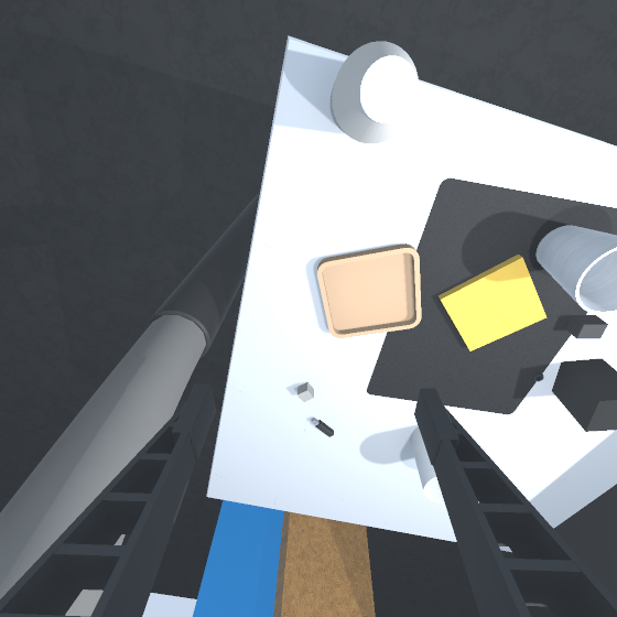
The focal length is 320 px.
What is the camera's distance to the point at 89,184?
119.8 centimetres

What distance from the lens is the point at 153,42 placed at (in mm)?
969

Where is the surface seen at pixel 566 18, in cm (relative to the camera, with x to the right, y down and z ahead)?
(73.9, -83.1, 90.2)

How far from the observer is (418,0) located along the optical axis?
896 mm

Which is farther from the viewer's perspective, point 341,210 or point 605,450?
point 605,450

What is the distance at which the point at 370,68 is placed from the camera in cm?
16.5

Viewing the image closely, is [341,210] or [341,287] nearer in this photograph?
[341,210]

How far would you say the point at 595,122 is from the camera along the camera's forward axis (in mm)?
1029

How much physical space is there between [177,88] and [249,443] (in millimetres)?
1109

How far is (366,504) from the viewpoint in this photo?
2.260ft

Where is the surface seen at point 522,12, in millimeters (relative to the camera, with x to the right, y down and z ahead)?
(612, -845, 900)

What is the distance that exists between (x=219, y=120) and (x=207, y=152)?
0.373 ft

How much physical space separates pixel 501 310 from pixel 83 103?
138.6 centimetres

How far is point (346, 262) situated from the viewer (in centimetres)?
38.2

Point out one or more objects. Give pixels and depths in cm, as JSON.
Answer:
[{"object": "tray", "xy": [371, 291], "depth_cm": 41.3}, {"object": "bottle", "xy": [376, 93], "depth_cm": 17.0}, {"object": "cup", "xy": [574, 260], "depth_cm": 31.3}, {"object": "plug", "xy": [323, 426], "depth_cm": 54.7}, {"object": "block", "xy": [586, 326], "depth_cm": 40.4}, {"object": "tile", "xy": [494, 303], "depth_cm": 40.7}]

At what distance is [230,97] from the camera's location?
1.03 metres

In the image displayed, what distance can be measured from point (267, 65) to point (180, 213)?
595mm
